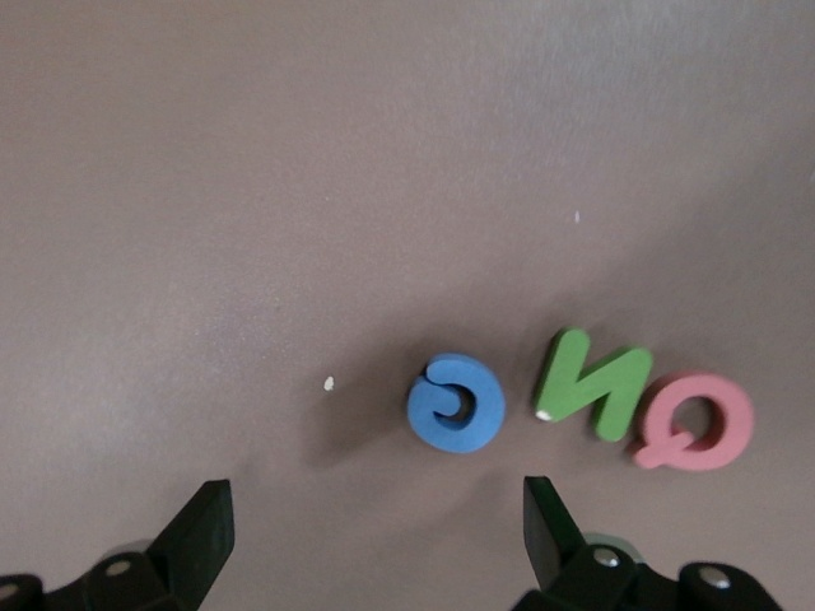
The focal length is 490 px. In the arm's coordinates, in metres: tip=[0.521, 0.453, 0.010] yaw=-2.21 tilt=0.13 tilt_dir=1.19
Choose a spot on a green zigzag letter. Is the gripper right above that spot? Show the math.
Green zigzag letter: pixel (613, 385)
Going straight down, the gripper lands at: (384, 467)
Error right in the image ≈ 0.075 m
Error up in the image ≈ 0.035 m
Image right, in the arm's axes = (cos(yaw), sin(yaw)) = (cos(-2.21), sin(-2.21)) = (-0.597, -0.803)
Image up, in the arm's axes = (-sin(yaw), cos(yaw)) = (0.803, -0.597)
Move = error right * image right + error up * image up = 0.075 * (-0.597, -0.803) + 0.035 * (0.803, -0.597) = (-0.017, -0.081) m
Goal = tip + move = (0.521, 0.453) + (-0.017, -0.081) = (0.504, 0.372) m
Length of the move = sqrt((-0.017)^2 + (-0.081)^2) = 0.083 m
Lined up (within 0.02 m)? 0.083 >= 0.02, so no
